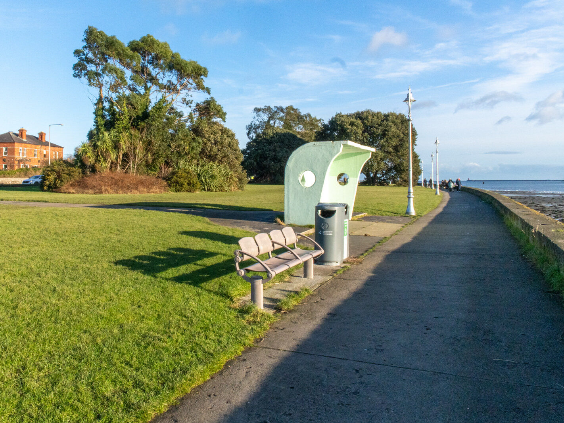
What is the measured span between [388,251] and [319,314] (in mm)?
4439

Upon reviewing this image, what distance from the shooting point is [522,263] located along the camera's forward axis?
776 cm

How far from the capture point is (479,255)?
8.68 metres

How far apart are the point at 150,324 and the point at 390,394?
8.11ft

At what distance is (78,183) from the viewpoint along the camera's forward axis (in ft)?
96.4

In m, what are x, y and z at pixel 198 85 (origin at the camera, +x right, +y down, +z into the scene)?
(-7.51, -11.36, 39.34)

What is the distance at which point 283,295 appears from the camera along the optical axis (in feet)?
19.0

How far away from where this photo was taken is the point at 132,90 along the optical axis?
36.3 metres

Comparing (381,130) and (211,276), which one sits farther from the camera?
(381,130)

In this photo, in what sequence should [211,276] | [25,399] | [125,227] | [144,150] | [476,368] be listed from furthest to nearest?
[144,150]
[125,227]
[211,276]
[476,368]
[25,399]

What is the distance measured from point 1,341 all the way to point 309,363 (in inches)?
109

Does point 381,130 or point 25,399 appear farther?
point 381,130

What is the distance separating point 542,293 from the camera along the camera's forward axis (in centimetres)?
582

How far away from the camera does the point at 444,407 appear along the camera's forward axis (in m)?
3.04

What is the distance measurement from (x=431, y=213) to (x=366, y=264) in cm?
1223

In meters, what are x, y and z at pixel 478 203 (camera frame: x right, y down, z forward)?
(12.18, -0.49, 26.92)

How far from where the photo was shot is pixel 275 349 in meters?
4.06

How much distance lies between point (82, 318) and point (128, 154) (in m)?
30.1

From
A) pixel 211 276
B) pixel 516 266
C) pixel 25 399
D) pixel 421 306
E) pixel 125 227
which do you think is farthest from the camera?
pixel 125 227

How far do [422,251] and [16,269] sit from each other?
7.44 metres

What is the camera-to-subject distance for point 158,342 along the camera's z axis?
399 centimetres

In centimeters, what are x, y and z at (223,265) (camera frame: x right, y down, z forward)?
(-96, 89, 715)

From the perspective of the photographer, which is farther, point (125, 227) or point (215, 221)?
point (215, 221)
